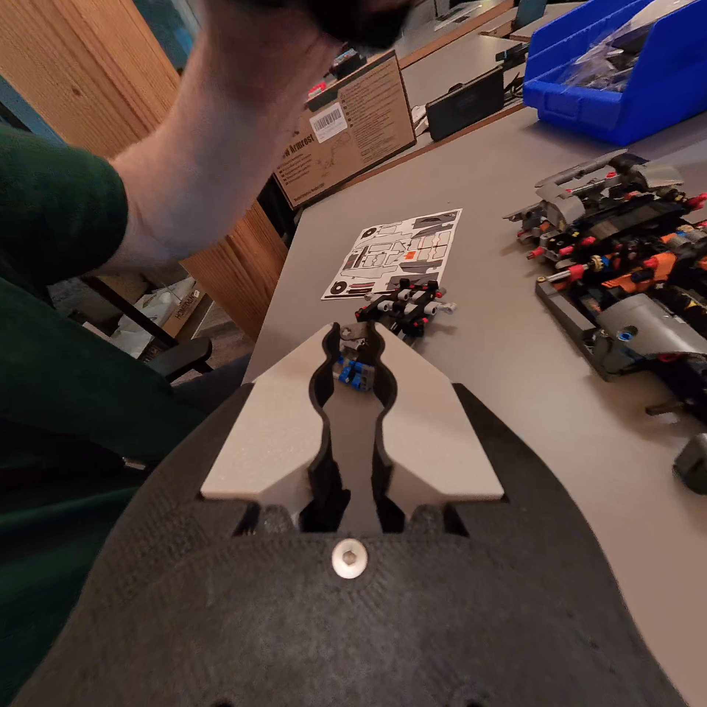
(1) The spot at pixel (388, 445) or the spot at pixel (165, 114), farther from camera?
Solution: the spot at pixel (165, 114)
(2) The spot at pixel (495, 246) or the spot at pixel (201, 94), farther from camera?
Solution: the spot at pixel (495, 246)
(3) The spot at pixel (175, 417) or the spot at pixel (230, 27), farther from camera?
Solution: the spot at pixel (175, 417)
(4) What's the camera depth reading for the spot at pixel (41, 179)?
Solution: 23.8 cm
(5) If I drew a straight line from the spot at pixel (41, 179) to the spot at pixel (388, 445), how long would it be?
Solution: 34.7 cm
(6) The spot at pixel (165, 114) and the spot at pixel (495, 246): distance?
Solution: 59.8 cm
